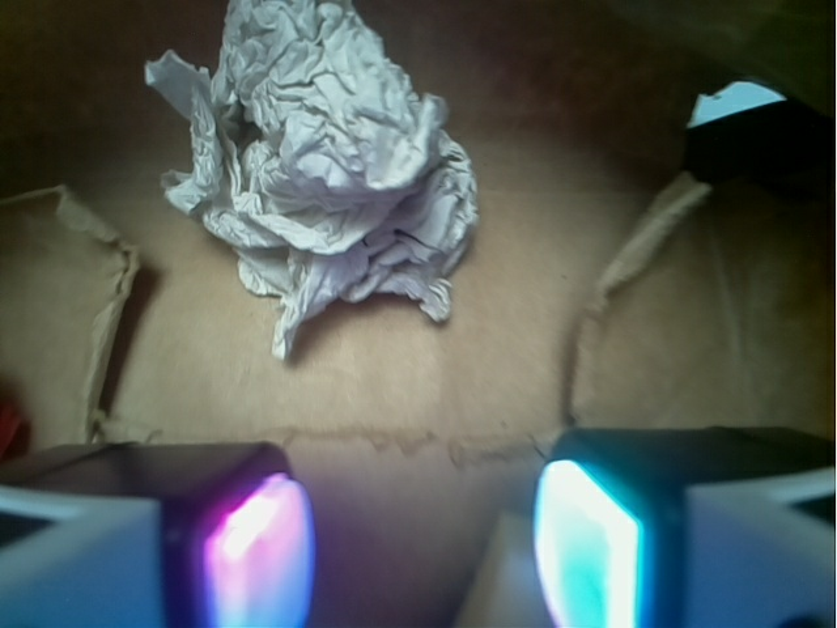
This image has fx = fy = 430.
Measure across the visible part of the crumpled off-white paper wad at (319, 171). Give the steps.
Actual size ≈ 6.1 cm
Endpoints: (224, 32), (406, 297)
Size in the image = √((406 − 224)² + (297 − 32)²) = 321 px
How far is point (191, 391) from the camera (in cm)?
9.8
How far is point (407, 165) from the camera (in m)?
0.067
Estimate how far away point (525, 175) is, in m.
0.114
